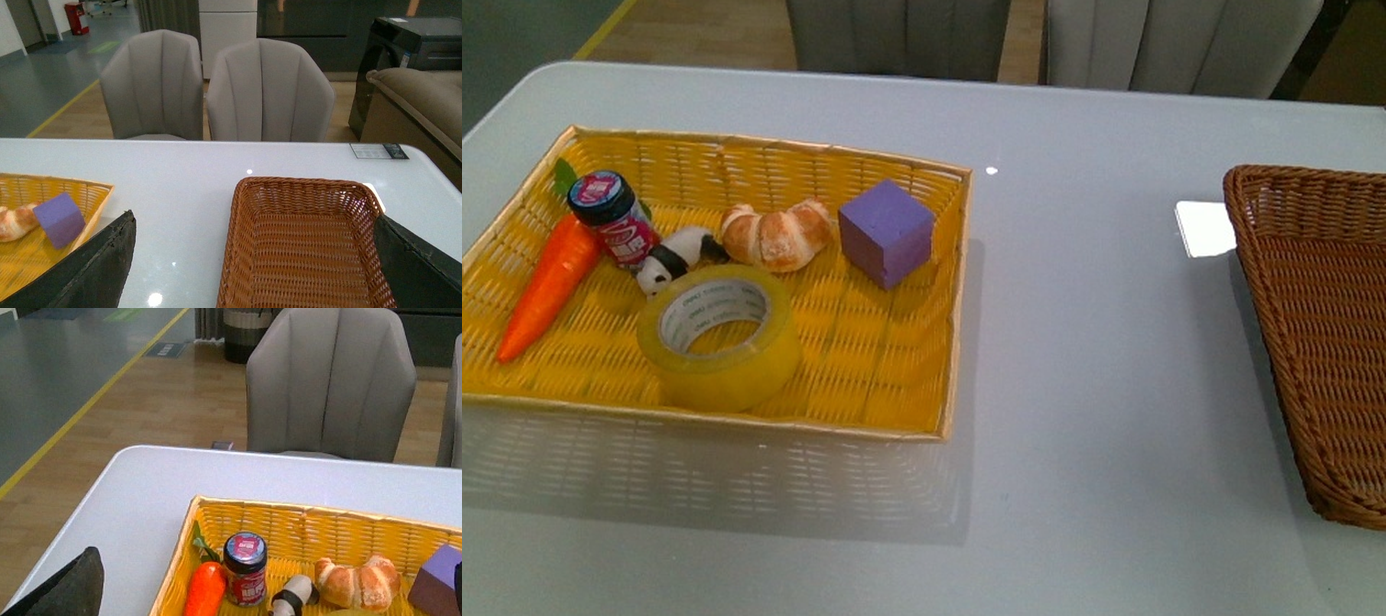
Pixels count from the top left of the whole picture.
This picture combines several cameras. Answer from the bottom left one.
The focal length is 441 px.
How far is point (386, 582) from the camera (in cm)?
48.3
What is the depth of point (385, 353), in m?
0.984
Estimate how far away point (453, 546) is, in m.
0.541
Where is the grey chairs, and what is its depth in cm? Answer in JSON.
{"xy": [329, 380], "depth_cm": 104.5}
